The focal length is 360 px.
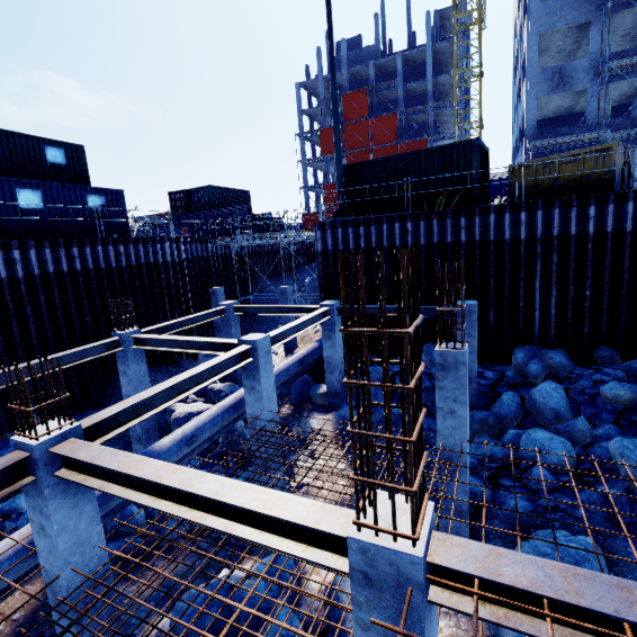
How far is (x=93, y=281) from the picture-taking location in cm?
1524

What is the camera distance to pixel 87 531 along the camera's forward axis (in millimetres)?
5582

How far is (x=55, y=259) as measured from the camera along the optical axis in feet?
46.0

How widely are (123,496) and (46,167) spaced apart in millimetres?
19939

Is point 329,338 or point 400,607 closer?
point 400,607

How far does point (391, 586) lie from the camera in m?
2.90

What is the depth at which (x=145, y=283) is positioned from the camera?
17458mm

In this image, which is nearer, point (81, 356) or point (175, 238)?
point (81, 356)

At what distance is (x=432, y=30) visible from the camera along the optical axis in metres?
48.7

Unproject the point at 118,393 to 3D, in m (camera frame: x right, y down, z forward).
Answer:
(-8.49, 3.15, 15.72)

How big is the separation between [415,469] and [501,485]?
328 inches

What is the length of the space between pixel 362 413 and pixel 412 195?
13968 millimetres

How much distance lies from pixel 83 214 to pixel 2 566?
15329mm

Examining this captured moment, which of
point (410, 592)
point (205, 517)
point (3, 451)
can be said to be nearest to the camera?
point (410, 592)

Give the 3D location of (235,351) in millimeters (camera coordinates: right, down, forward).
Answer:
(-2019, 793, 8925)

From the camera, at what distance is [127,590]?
795cm

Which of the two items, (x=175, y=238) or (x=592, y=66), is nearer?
(x=175, y=238)

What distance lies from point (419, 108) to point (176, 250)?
141 feet

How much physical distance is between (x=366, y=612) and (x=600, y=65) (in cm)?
3161

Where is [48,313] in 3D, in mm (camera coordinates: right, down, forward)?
(-10188, -227, 13904)

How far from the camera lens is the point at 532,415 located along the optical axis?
443 inches

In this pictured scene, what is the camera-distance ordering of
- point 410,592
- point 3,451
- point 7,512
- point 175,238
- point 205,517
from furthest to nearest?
point 175,238 → point 3,451 → point 7,512 → point 205,517 → point 410,592

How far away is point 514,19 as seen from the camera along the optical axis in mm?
35833
